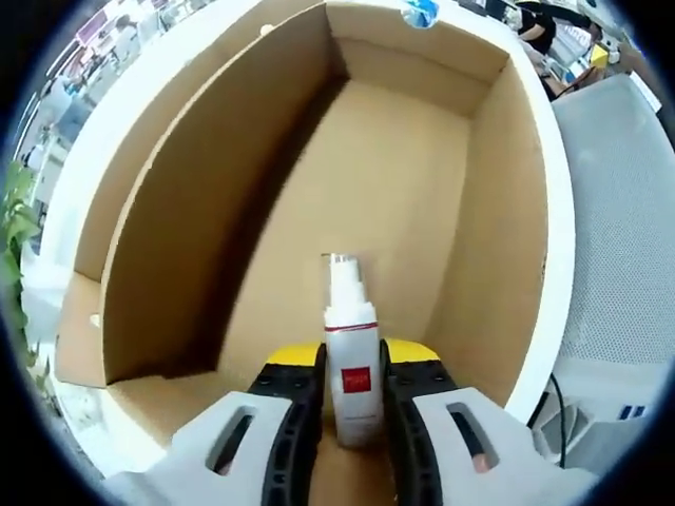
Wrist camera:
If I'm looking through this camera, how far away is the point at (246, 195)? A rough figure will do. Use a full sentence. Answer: The camera is separated from the point at (246, 195) by 140 mm.
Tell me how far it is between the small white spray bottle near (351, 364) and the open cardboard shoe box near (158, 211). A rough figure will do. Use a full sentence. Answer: A string stretched from the small white spray bottle near (351, 364) to the open cardboard shoe box near (158, 211) would measure 119 mm.
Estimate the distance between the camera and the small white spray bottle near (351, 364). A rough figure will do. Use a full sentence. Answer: The camera sees the small white spray bottle near (351, 364) at a depth of 101 mm.
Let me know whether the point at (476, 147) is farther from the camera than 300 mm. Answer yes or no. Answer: no
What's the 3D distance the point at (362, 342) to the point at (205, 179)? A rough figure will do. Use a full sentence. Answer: Measured in 3D, the distance from the point at (362, 342) to the point at (205, 179) is 119 mm.
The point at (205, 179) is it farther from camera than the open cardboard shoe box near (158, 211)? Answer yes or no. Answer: yes
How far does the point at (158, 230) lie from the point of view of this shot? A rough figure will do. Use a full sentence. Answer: Looking through the camera, the point at (158, 230) is about 77 mm away.
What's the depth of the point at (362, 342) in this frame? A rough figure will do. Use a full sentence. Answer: From the viewpoint of this photo, the point at (362, 342) is 106 mm away.
